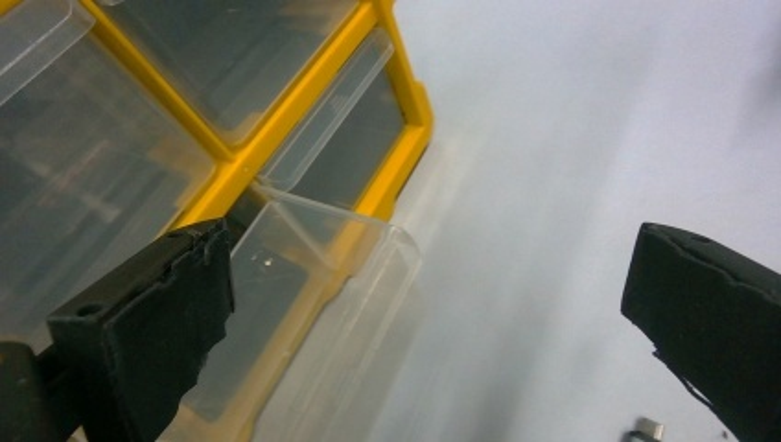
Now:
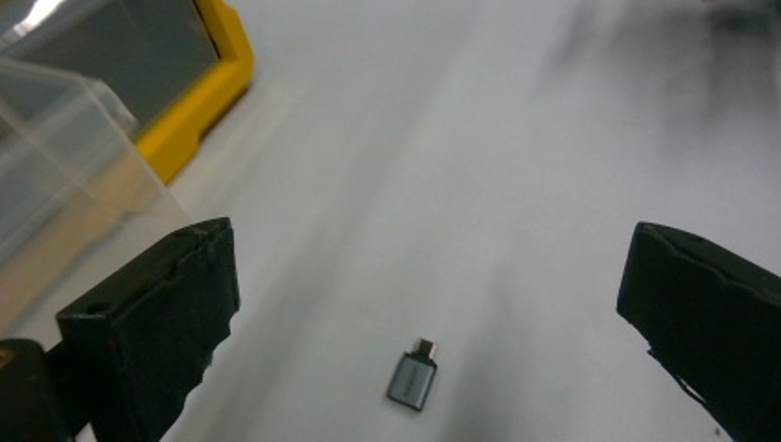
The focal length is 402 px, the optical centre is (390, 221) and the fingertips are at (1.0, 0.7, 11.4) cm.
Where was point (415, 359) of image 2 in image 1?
[641, 439]
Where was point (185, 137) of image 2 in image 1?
[388, 199]
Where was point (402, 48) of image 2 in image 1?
[573, 91]
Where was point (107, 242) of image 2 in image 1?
[333, 301]
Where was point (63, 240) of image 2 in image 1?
[309, 302]
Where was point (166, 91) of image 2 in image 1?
[373, 161]
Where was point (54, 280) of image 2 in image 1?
[303, 336]
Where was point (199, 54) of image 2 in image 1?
[392, 122]
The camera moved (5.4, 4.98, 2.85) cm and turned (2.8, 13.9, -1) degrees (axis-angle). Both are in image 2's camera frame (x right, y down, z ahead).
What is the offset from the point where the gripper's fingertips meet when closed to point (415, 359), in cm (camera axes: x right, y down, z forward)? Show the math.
Same point in image 1: (641, 439)
Lens distortion: small
Corrected for the turn = (641, 439) rotated by (-2.8, -13.9, 1) degrees = (522, 443)
Parallax in x = 522 - 415 = 107 px
Pixels from centre = 522 - 390 = 132 px
Depth = (focal length * move right - pixels from centre * move ahead) / parallax = (402 * 5.4 - 132 * 2.85) / 107 = (2170.8 - 376.2) / 107 = 1794.6 / 107 = 16.8 cm
Right of the camera = (x - centre x) * depth / focal length = (415 - 390) * 16.8 / 402 = 1.0 cm
Down from the camera = (y - centre y) * depth / focal length = (359 - 221) * 16.8 / 402 = 5.8 cm
Offset = (right, down, depth) - fingertips = (1.0, 5.8, 16.8) - (1.0, 0.7, 11.4) = (0.0, 5.1, 5.4) cm
Between the fingers? no
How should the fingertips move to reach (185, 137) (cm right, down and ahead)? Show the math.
Same point in image 1: (388, 199)
Lens distortion: small
Corrected for the turn = (388, 199) rotated by (-2.8, -13.9, 1) degrees = (289, 217)
Parallax in x = 289 - 185 = 104 px
Pixels from centre = 289 - 390 = -101 px
Depth = (focal length * move right - pixels from centre * move ahead) / parallax = (402 * 5.4 - (-101) * 2.85) / 104 = (2170.8 - (-287.85)) / 104 = 2458.65 / 104 = 23.6 cm
Right of the camera = (x - centre x) * depth / focal length = (185 - 390) * 23.6 / 402 = -12.0 cm
Down from the camera = (y - centre y) * depth / focal length = (137 - 221) * 23.6 / 402 = -4.9 cm
Offset = (right, down, depth) - fingertips = (-12.0, -4.9, 23.6) - (1.0, 0.7, 11.4) = (-13.0, -5.6, 12.2) cm
Between the fingers? no
